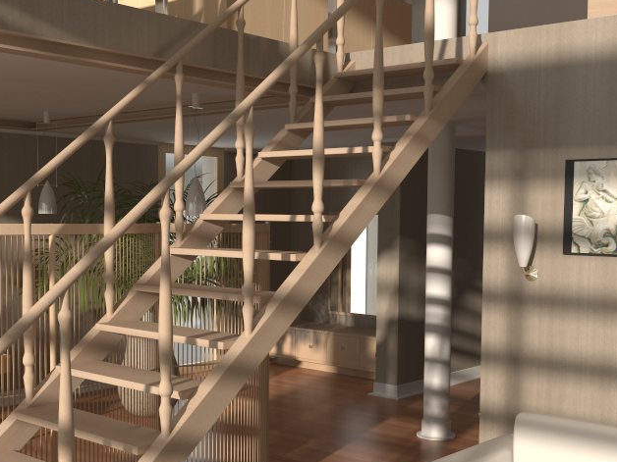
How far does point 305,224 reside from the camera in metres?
10.2

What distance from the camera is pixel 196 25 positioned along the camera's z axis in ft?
15.2

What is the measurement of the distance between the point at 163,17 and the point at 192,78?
34cm

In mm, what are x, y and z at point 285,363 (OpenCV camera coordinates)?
(-259, 1495, 9766)

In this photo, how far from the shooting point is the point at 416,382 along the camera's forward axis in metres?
8.21

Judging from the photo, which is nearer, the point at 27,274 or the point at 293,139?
the point at 27,274

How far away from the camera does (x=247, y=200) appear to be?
3.48 m

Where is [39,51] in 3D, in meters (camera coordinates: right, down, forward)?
(-1.20, -0.80, 3.96)

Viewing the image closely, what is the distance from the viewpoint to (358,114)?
241 inches

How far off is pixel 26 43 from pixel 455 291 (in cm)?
567

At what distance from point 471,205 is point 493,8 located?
1999mm

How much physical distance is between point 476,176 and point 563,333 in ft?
15.1

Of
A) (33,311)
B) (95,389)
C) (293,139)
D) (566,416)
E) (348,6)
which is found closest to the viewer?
(33,311)

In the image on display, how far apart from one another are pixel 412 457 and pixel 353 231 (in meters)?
2.67

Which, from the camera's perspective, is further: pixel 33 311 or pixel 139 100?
pixel 139 100

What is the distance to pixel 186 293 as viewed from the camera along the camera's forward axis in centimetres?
392

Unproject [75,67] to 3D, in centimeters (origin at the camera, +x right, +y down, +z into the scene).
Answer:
(-126, -88, 479)

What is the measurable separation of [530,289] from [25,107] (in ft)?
13.4

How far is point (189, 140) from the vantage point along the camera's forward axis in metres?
8.57

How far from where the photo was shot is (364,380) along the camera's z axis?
29.2ft

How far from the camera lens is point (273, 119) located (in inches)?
257

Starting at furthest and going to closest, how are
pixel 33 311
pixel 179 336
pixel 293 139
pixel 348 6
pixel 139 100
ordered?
pixel 139 100 > pixel 293 139 > pixel 348 6 > pixel 179 336 > pixel 33 311
